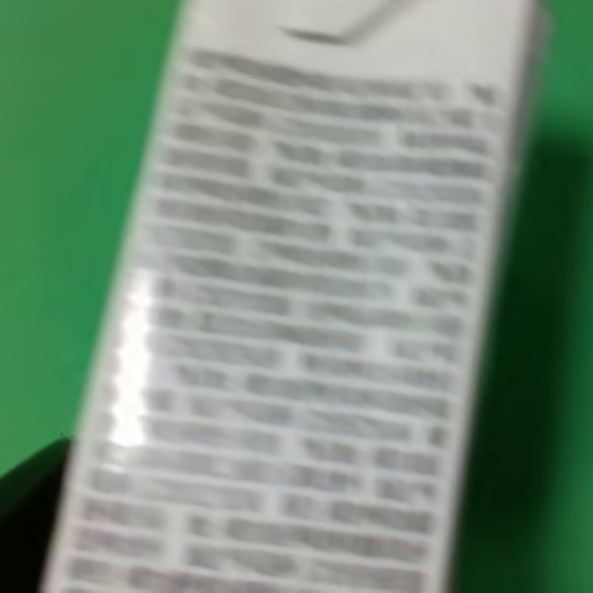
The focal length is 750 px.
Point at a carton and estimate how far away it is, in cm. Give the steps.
Position in the image: (316, 321)
Endpoints: (118, 266), (484, 329)
Apparent span = √((484 - 118)² + (329 - 266)²) = 371 px
True span ≈ 4.0 cm
Distance = focal length · true span / apparent span = 750 · 4.0 / 371 = 8.1 cm
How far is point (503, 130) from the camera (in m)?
0.085
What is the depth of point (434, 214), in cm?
8.2
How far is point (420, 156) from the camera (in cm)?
8.4
